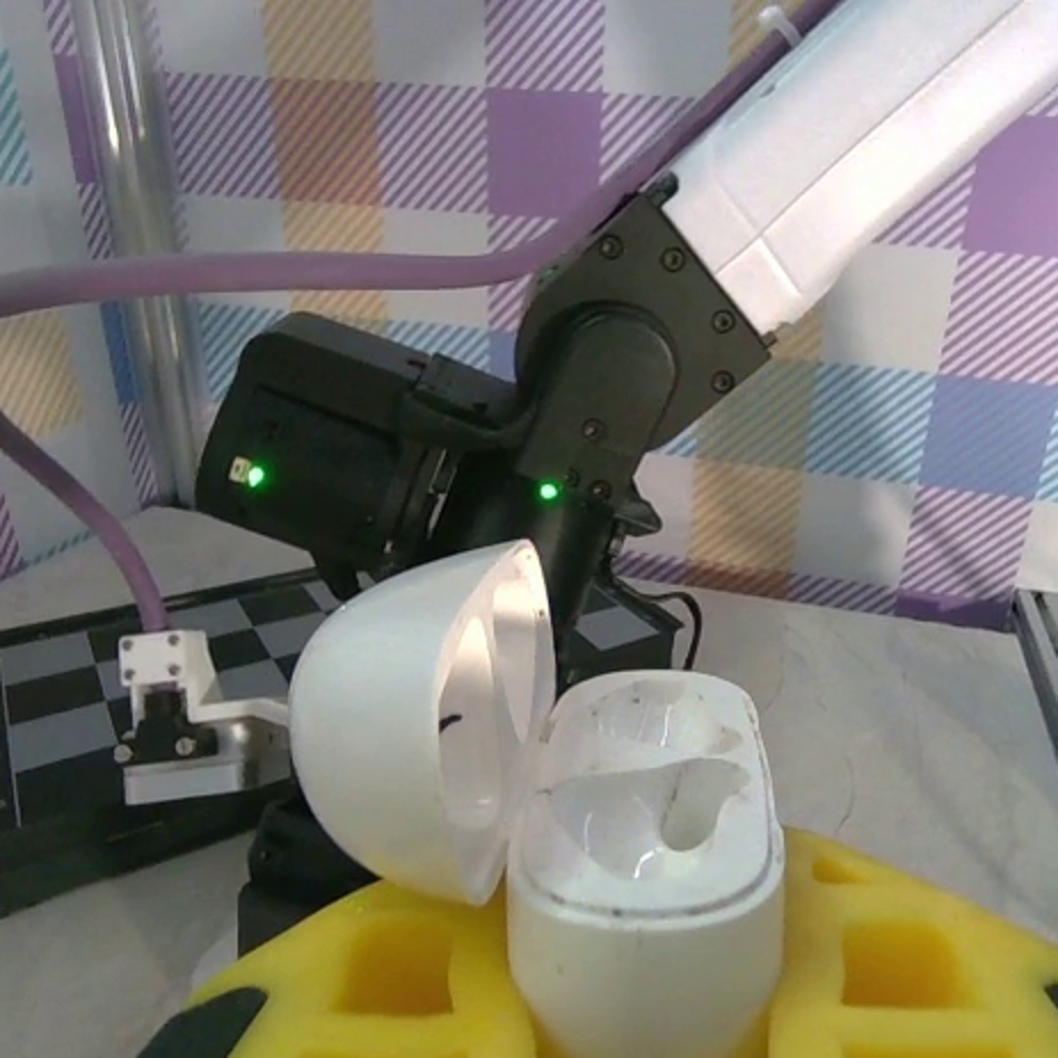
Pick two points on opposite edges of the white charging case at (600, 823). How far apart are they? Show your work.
Actual size ≈ 4.1 cm
Endpoints: (357, 598), (774, 985)
Size in the image = √((774 − 357)² + (985 − 598)²) = 569 px
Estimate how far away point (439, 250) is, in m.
0.708
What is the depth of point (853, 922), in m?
0.068
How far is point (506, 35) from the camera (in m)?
0.638
